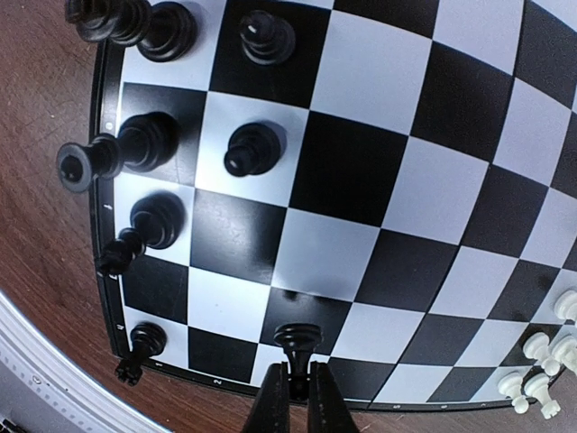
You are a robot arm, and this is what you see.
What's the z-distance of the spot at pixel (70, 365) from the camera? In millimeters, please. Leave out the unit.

172

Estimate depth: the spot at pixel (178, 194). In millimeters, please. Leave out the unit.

99

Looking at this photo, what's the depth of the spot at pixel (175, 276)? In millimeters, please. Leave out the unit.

112

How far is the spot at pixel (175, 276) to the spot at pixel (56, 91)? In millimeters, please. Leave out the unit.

101

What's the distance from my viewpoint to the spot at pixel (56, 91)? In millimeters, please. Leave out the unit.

102

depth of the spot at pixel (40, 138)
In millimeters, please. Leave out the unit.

111

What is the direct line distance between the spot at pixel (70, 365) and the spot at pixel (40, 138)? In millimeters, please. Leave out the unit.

172

